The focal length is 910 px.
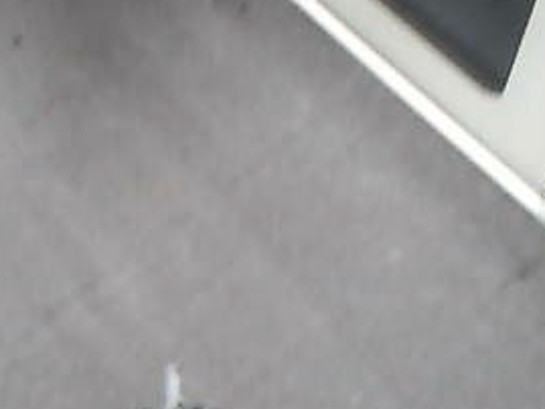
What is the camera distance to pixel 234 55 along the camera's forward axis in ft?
1.53

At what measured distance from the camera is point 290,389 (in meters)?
0.40

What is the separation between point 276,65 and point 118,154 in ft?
0.30

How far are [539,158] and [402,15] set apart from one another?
0.260ft

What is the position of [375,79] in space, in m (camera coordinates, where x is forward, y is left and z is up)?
(0.459, -0.050, 0.060)

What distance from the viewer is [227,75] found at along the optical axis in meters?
0.46

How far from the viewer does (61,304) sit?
16.38 inches

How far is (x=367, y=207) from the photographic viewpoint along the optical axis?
1.416ft

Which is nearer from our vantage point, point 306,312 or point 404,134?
point 306,312

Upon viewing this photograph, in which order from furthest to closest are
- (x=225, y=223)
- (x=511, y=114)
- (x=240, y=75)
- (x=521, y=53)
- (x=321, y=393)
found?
(x=240, y=75) → (x=225, y=223) → (x=321, y=393) → (x=511, y=114) → (x=521, y=53)

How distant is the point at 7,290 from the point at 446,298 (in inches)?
7.92

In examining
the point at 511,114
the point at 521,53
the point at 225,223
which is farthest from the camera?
the point at 225,223

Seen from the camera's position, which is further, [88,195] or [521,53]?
[88,195]

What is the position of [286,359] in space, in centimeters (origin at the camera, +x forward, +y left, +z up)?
(40.3, -0.6, -6.9)

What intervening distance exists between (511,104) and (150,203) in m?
0.17

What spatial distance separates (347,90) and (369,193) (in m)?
0.06

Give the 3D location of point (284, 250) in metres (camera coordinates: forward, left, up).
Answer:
(0.424, -0.006, -0.021)

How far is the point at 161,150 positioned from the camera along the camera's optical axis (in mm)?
447

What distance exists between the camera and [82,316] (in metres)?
0.41

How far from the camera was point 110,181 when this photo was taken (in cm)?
44.1

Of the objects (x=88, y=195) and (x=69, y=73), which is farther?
(x=69, y=73)

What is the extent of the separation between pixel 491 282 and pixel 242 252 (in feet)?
0.36

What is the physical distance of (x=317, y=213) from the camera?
431 mm
